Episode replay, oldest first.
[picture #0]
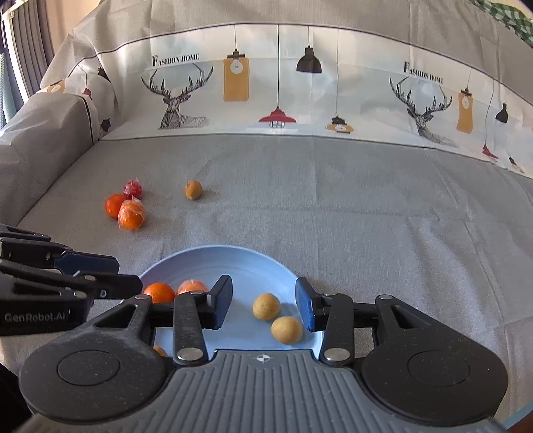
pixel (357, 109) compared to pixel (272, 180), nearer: pixel (272, 180)
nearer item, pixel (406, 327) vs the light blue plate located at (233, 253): pixel (406, 327)
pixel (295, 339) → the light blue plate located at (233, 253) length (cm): 11
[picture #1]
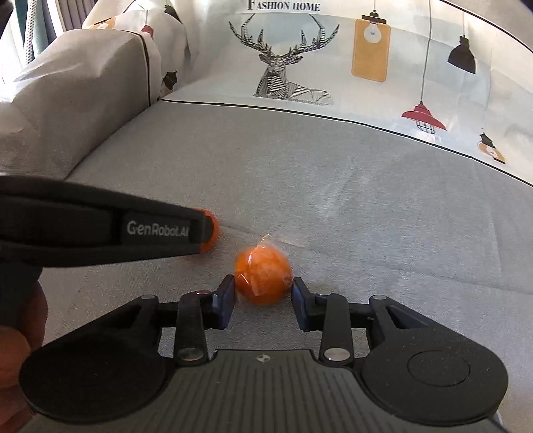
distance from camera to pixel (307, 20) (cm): 32
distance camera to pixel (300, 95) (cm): 35
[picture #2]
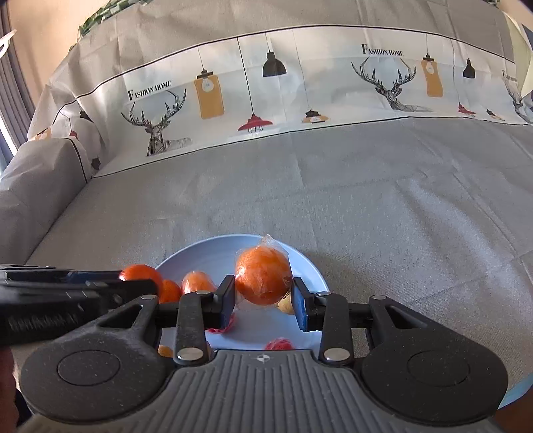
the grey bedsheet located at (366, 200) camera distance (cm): 31
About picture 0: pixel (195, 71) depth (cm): 51
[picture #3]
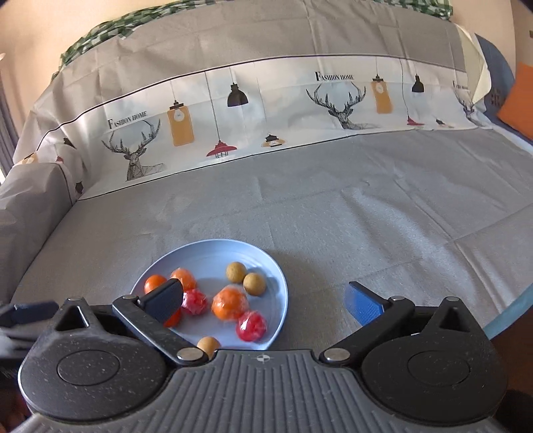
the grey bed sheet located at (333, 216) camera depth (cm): 38
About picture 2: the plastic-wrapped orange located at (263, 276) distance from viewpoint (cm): 13
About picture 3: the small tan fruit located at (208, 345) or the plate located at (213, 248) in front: small tan fruit
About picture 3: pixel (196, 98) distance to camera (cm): 61
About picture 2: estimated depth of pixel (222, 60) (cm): 51
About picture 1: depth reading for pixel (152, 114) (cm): 34
